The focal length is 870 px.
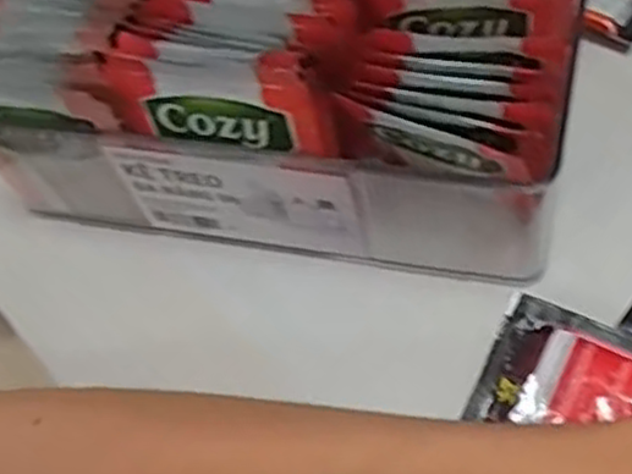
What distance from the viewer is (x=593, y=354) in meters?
0.272

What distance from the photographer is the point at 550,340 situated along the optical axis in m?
0.278

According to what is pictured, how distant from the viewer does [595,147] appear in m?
0.324

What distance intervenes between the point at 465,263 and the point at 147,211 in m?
0.117

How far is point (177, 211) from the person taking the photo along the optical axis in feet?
1.049

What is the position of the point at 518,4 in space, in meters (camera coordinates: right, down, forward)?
(0.065, -0.074, 0.275)

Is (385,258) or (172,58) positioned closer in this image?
(172,58)

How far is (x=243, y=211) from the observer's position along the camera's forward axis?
12.06 inches

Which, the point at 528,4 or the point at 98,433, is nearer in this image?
the point at 98,433

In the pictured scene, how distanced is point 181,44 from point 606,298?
16.2cm

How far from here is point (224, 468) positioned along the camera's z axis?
228 mm

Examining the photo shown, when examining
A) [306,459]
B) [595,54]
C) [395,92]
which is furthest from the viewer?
[595,54]

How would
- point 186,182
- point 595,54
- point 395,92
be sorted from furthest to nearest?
point 595,54
point 186,182
point 395,92

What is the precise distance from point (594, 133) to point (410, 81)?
0.097 m

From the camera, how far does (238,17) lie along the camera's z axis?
0.289m

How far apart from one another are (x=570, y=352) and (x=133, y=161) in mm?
156

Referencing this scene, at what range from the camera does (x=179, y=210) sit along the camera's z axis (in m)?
0.320

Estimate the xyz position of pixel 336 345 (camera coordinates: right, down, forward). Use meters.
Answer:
(0.008, 0.040, 0.319)

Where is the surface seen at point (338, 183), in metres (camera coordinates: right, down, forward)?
(0.007, -0.017, 0.278)

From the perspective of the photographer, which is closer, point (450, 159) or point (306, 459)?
point (306, 459)

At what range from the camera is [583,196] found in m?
0.315

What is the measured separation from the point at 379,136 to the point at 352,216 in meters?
0.028

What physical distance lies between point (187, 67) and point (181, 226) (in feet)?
0.247
